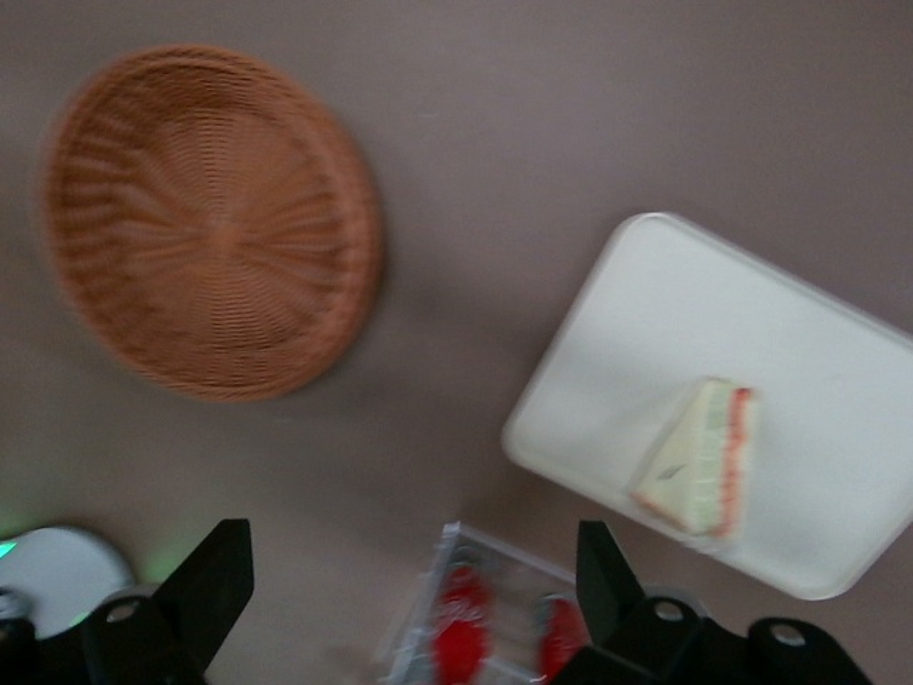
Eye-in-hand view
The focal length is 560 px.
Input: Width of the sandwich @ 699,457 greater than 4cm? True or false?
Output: true
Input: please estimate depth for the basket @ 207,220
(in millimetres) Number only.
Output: 499
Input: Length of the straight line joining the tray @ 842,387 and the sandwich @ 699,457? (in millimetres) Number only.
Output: 153
